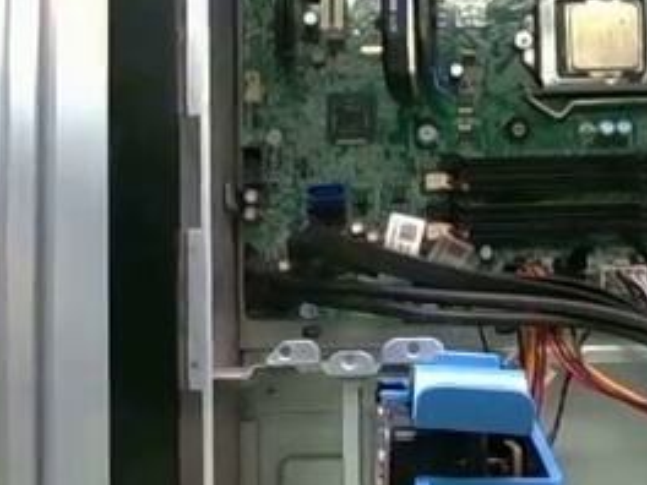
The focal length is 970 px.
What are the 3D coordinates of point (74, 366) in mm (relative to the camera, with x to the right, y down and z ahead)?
(-111, 56, 442)

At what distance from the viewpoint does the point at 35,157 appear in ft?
1.493

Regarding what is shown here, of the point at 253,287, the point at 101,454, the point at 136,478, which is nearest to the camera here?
the point at 136,478

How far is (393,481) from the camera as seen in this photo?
0.439 feet

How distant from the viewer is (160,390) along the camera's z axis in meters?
0.260

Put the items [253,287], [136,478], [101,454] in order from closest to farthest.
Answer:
[136,478] < [253,287] < [101,454]

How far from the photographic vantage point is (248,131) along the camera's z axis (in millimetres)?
426

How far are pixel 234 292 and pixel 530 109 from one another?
5.84 inches

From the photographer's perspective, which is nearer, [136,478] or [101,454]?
[136,478]

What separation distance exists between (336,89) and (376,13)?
1.43 inches

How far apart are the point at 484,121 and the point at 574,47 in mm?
49

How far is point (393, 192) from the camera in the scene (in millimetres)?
414

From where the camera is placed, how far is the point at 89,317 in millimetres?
444

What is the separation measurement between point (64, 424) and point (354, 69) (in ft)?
0.667

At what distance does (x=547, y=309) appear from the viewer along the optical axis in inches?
13.32

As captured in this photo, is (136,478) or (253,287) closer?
(136,478)

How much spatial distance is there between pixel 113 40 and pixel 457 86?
185 millimetres

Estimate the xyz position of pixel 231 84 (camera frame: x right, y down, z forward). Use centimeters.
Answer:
(-3.9, -6.7, 42.5)

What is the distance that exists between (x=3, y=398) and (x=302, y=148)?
176 mm

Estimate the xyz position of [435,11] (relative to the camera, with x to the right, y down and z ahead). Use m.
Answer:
(0.047, -0.097, 0.414)

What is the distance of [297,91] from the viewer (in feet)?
1.397

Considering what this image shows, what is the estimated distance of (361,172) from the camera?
419 millimetres
